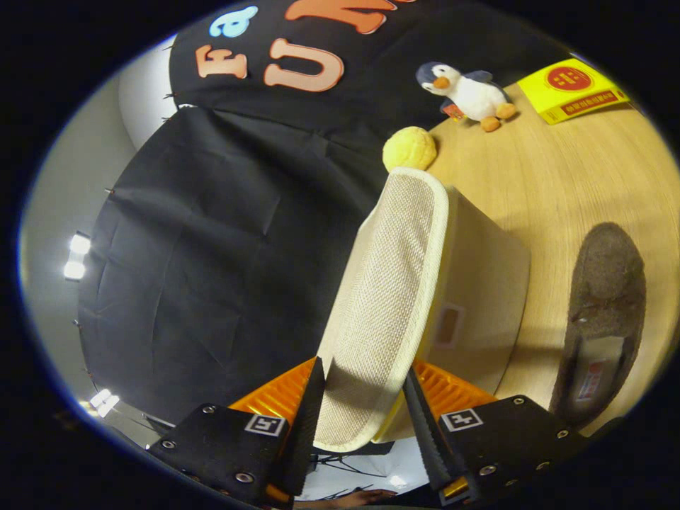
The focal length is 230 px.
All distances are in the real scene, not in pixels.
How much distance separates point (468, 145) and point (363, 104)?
0.549 meters

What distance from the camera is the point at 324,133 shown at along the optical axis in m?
0.949

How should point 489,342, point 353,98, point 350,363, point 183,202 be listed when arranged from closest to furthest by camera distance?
1. point 350,363
2. point 489,342
3. point 353,98
4. point 183,202

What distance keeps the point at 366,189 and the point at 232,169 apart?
0.632 m

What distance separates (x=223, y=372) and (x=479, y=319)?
3.389 feet

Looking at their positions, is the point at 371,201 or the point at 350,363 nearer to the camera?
the point at 350,363

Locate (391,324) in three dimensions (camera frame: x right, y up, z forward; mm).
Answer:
(28, -43, 120)

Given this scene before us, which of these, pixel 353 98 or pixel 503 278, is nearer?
pixel 503 278

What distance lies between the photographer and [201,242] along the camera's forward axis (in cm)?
85.1

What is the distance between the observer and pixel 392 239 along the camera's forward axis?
0.437 ft

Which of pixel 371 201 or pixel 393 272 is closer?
pixel 393 272

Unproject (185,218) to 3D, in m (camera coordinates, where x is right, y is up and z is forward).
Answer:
(-0.673, 0.188, 0.840)

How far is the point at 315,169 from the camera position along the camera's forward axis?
39.86 inches

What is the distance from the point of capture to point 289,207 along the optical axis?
3.154 feet

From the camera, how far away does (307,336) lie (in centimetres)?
92.3

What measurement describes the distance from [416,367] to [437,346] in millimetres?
32

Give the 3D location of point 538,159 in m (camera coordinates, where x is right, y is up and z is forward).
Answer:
(0.323, 0.190, 0.245)

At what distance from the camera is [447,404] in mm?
76

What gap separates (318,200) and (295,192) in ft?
0.358

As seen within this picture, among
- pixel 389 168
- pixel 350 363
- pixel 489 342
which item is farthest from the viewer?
pixel 389 168

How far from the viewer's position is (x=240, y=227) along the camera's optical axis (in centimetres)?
90.3

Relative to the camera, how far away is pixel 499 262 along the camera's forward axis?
0.186 meters

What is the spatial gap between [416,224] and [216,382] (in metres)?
1.108
